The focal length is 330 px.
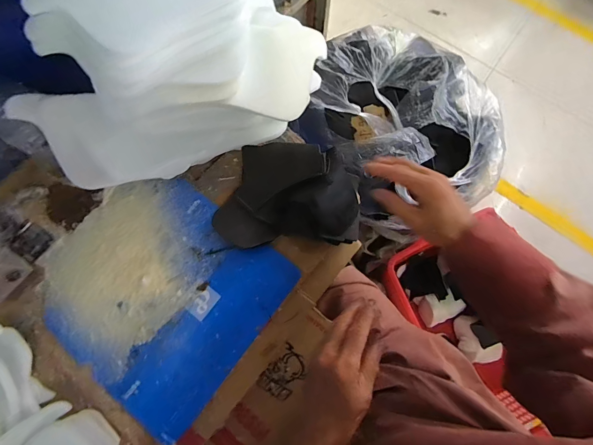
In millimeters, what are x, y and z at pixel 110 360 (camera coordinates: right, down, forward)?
(-266, 197, 476)

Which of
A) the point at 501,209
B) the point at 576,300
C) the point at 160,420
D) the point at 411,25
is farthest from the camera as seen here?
the point at 411,25

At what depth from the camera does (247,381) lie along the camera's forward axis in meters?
0.486

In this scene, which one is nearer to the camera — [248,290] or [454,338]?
[248,290]

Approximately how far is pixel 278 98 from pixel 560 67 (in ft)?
4.900

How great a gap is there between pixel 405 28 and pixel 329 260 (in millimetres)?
1316

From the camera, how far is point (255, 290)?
499 mm

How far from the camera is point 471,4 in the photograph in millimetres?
1438

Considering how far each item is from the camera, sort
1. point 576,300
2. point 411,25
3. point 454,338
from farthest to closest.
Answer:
point 411,25 → point 454,338 → point 576,300

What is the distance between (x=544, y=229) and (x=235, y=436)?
1.254 metres

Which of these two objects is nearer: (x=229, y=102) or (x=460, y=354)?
(x=229, y=102)

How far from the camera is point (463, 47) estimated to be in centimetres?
140.2

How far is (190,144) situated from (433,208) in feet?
1.128

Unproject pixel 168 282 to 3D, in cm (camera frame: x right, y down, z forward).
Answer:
(-19.2, 9.0, 50.1)

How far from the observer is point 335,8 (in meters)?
1.459

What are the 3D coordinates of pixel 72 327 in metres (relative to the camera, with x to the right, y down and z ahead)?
(-0.327, 0.153, 0.486)

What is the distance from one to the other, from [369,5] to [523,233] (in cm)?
113.7

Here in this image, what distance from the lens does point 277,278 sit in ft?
1.645

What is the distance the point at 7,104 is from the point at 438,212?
1.794 ft

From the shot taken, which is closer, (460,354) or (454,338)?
(460,354)

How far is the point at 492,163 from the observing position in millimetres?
673

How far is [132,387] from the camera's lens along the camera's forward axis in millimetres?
465

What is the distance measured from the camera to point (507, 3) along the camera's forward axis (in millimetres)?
1438
